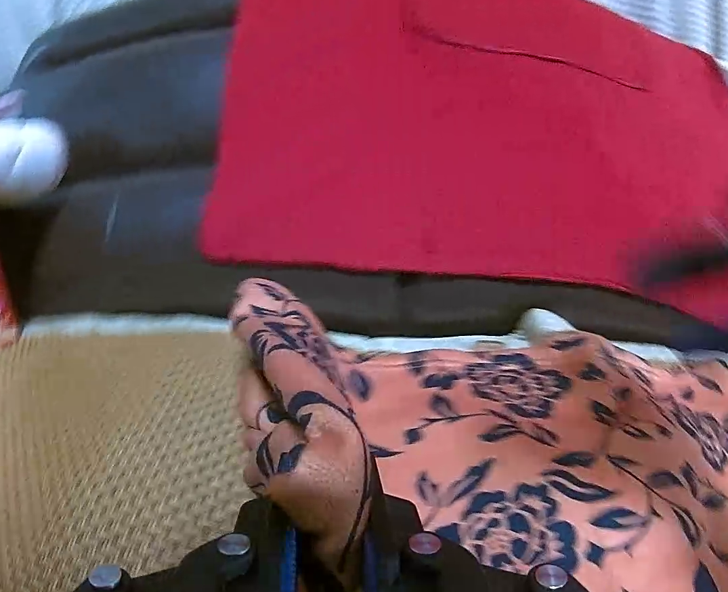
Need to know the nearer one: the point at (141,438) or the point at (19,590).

The point at (19,590)

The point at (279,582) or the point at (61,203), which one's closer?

The point at (279,582)

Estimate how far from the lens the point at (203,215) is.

About 451mm

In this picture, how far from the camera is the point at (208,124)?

About 479mm

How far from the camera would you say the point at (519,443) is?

About 200mm

